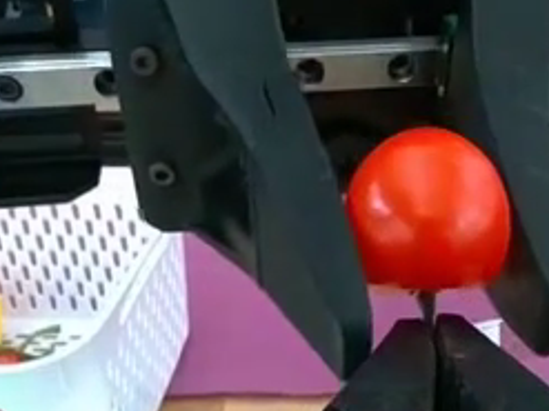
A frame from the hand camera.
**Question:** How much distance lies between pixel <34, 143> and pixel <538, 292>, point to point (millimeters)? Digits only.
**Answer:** 113

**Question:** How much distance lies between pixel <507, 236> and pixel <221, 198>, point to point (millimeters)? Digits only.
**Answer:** 56

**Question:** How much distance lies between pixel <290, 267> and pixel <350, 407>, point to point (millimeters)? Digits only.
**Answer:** 34

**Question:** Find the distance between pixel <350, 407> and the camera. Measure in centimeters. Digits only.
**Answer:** 7.4

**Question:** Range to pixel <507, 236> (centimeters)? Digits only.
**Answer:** 9.8

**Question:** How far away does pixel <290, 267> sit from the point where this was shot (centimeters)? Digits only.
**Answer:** 10.6

